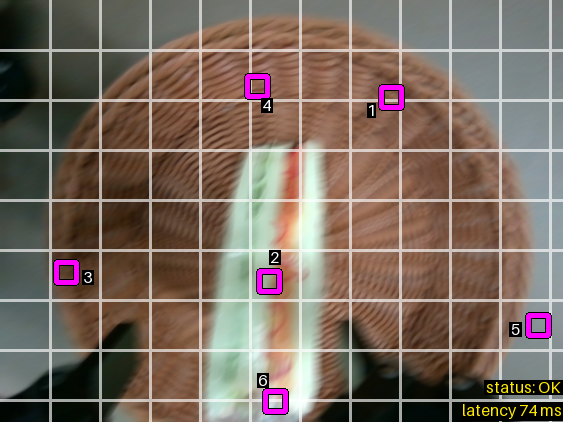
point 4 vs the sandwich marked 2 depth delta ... 52 mm
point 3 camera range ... 224 mm
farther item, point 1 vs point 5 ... point 5
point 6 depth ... 143 mm
